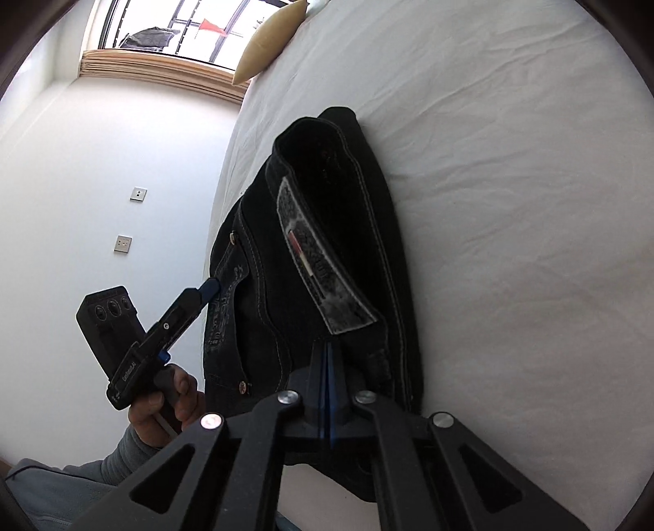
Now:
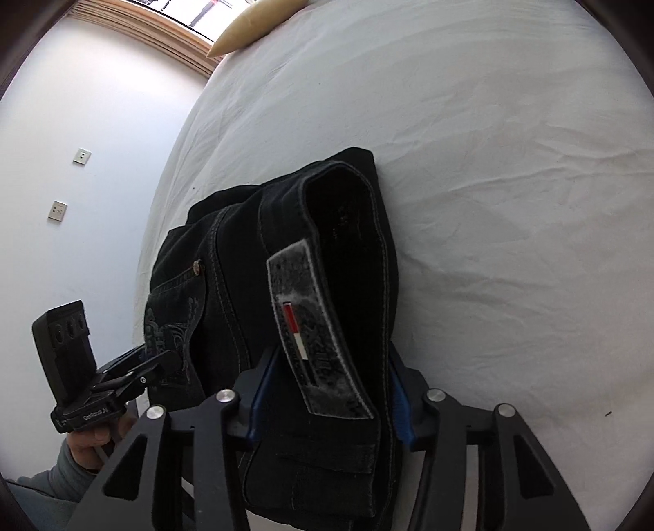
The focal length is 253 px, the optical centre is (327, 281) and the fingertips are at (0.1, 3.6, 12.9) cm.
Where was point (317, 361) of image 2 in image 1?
[318, 272]
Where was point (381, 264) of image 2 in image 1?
[357, 178]
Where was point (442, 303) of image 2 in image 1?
[426, 202]
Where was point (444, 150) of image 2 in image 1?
[412, 87]
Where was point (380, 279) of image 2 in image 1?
[359, 189]
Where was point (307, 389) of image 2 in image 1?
[323, 308]
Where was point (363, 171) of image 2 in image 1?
[331, 119]
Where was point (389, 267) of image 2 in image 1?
[365, 179]
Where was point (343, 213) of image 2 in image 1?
[327, 155]
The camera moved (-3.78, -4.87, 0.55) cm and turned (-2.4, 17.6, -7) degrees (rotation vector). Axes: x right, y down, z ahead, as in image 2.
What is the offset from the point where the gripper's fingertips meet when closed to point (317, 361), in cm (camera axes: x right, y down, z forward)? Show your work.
Same point in image 1: (318, 272)
Lens distortion: small
With the camera's turn undone = (318, 272) rotated by (2.4, -17.6, 7) degrees = (239, 254)
Disparity in y = 254 − 361 = -107 px
Pixels from centre = 254 − 281 = -27 px
Depth = (focal length × move down − pixels from centre × move ahead) ÷ disparity = (253 × (-4.87) − (-27) × 0.55) ÷ (-107) = (-1232.11 − (-14.85)) ÷ (-107) = -1217.26 ÷ (-107) = 11.4 cm
Right of the camera = (x − centre x) × depth ÷ focal length = (317 − 327) × 11.4 ÷ 253 = -0.5 cm
Down from the camera = (y − centre y) × depth ÷ focal length = (361 − 281) × 11.4 ÷ 253 = 3.6 cm
From the fingertips = (right, down, depth) − fingertips = (-0.5, 3.6, 11.4) − (0.1, 3.6, 12.9) = (-0.6, 0.0, -1.5) cm
Would the fingertips close on that exact spot? yes
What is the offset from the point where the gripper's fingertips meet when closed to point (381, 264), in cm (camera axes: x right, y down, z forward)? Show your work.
Same point in image 1: (357, 178)
Lens distortion: small
With the camera's turn undone = (357, 178) rotated by (2.4, -17.6, 7) degrees = (292, 165)
Disparity in y = 165 − 264 = -99 px
Pixels from centre = 165 − 281 = -116 px
Depth = (focal length × move down − pixels from centre × move ahead) ÷ disparity = (253 × (-4.87) − (-116) × 0.55) ÷ (-99) = (-1232.11 − (-63.8)) ÷ (-99) = -1168.31 ÷ (-99) = 11.8 cm
Right of the camera = (x − centre x) × depth ÷ focal length = (381 − 327) × 11.8 ÷ 253 = 2.5 cm
Down from the camera = (y − centre y) × depth ÷ focal length = (264 − 281) × 11.8 ÷ 253 = -0.8 cm
From the fingertips = (right, down, depth) − fingertips = (2.5, -0.8, 11.8) − (0.1, 3.6, 12.9) = (2.4, -4.4, -1.1) cm
Would the fingertips close on that exact spot? no
